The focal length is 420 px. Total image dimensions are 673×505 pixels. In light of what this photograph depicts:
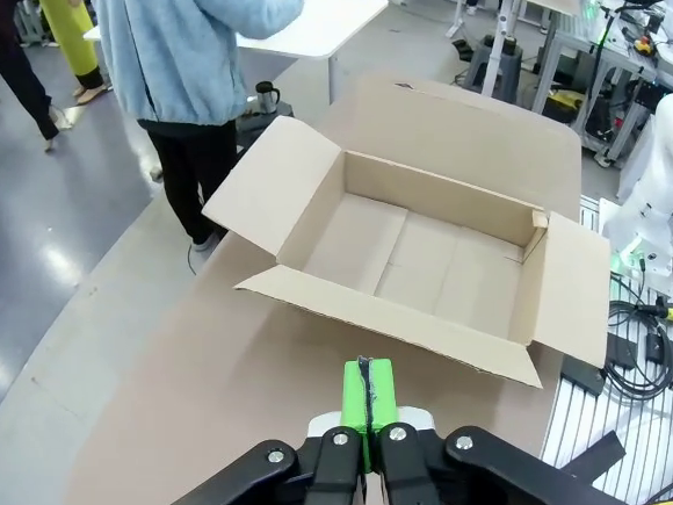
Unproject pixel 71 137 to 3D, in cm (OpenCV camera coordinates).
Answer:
(-179.1, -79.2, 237.7)

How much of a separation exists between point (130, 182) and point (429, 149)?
71.96 inches

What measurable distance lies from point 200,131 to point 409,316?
90.3 cm

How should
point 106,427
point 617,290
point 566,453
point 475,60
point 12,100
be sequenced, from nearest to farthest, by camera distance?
point 106,427 < point 566,453 < point 617,290 < point 475,60 < point 12,100

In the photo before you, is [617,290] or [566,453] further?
[617,290]

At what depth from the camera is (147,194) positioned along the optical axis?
6.674 ft

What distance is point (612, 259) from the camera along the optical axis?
2.794 ft

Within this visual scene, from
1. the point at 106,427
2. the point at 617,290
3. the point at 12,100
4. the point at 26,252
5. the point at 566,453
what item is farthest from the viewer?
the point at 12,100

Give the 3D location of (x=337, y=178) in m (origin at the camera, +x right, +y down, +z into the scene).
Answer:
(0.001, -0.126, 0.707)

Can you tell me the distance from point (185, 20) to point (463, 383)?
3.019ft

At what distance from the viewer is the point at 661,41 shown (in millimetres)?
1610

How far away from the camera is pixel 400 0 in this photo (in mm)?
3657

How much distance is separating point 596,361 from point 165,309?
157.4cm

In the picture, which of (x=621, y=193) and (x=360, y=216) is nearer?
(x=360, y=216)

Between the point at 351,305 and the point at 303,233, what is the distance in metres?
0.197

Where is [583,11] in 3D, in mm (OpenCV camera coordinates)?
(1533, -1525, 1993)

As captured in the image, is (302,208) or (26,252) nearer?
(302,208)

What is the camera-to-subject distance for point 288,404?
0.545 meters

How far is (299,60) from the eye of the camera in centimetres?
279.4

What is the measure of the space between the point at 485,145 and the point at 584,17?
76.15 inches

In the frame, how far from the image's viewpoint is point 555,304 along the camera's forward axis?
0.514 m

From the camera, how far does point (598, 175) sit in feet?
6.968

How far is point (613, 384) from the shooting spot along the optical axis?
0.681m
